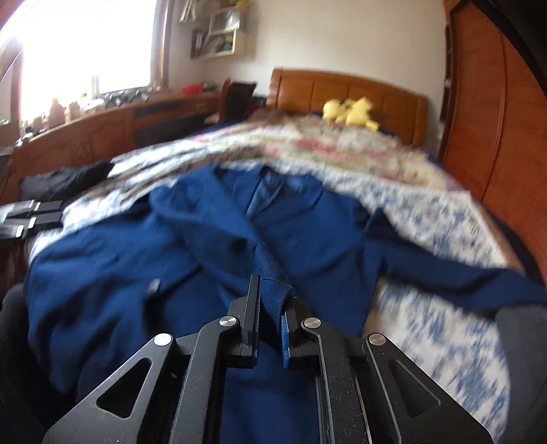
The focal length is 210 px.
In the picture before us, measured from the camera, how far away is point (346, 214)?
1.263ft

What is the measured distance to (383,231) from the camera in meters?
0.325

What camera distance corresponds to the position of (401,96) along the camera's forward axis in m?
1.278

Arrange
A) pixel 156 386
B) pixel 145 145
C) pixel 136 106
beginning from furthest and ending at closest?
pixel 145 145
pixel 136 106
pixel 156 386

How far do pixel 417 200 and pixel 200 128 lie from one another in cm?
168.7

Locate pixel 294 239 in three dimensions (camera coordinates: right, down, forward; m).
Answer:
(0.044, 0.022, 0.348)

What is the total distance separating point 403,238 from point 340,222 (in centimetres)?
12.2

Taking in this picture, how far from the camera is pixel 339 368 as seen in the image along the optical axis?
4.9cm

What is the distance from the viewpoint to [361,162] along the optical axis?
80.2 centimetres

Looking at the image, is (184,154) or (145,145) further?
(145,145)

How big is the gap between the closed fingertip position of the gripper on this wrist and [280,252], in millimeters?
185

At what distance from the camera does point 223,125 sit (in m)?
1.243

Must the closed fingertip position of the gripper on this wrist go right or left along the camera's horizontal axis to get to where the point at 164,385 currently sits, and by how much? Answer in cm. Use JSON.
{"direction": "left", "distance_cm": 3.1}

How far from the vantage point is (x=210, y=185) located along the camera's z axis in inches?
17.65

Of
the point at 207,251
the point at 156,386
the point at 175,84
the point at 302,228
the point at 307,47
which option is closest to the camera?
the point at 156,386

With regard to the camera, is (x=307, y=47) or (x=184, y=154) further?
(x=307, y=47)

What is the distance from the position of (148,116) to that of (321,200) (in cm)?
140.1

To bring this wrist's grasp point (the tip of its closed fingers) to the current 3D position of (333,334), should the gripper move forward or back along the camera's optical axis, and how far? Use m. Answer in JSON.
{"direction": "back", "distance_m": 0.064}

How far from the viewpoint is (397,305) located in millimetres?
238

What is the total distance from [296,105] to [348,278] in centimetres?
183.2

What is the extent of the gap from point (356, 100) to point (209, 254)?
1.827m

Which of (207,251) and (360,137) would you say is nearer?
(207,251)

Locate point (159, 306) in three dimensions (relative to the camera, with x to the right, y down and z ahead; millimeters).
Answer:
(-119, 89, 198)

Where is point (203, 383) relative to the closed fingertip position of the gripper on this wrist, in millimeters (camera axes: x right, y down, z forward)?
(-18, 5, -87)

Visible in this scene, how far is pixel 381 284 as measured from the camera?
26.7cm

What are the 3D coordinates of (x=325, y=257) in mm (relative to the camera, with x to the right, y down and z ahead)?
(83, 45, 294)

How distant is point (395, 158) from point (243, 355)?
3.965ft
